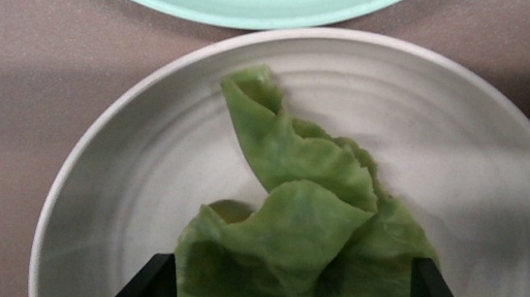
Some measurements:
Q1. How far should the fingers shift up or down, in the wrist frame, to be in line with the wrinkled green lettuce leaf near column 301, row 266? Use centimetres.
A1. 1.5 centimetres up

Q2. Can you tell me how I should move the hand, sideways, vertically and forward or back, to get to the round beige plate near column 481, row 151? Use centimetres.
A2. 7.0 centimetres right, 5.4 centimetres up and 1.3 centimetres back

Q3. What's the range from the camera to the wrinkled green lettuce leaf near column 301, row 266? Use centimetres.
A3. ~13.9 centimetres

